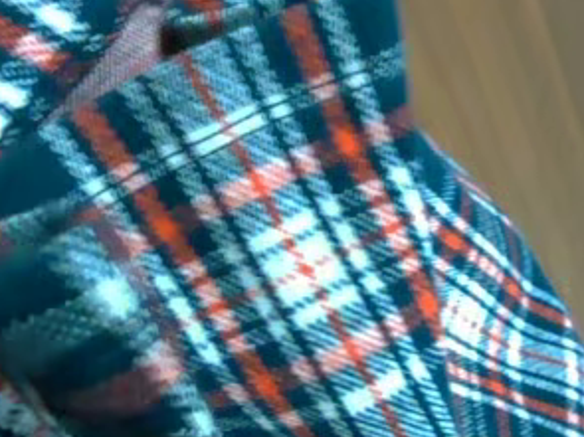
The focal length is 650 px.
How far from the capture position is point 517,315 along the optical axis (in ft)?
0.729

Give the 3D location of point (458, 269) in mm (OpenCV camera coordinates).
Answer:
(52, 16, 200)

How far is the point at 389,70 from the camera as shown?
119 millimetres

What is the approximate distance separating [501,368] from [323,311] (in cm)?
10.8

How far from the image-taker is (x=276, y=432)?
0.144 metres

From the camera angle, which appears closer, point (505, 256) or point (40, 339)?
point (40, 339)

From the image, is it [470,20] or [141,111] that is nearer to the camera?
[141,111]

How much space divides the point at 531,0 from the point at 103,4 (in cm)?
43.4

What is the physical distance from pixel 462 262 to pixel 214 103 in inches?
4.47

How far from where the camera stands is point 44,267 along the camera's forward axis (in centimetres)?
8.8

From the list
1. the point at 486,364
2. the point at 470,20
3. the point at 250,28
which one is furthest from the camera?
the point at 470,20

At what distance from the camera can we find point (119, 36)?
117 mm

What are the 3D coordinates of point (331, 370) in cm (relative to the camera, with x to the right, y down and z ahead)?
(0.8, 3.2, 13.2)

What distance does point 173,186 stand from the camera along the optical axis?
11.9cm

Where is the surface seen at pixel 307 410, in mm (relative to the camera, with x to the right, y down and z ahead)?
(3, 41, 135)

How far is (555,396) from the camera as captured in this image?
0.215 meters

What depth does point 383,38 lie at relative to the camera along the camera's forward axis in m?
0.117

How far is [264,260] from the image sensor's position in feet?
0.408

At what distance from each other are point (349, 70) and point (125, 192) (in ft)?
0.151

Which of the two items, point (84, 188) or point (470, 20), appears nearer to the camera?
point (84, 188)

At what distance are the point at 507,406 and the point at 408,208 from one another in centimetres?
10.5

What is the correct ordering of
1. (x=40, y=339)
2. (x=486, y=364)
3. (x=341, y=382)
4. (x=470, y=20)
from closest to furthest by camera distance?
(x=40, y=339) < (x=341, y=382) < (x=486, y=364) < (x=470, y=20)

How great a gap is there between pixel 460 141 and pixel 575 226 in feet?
0.675
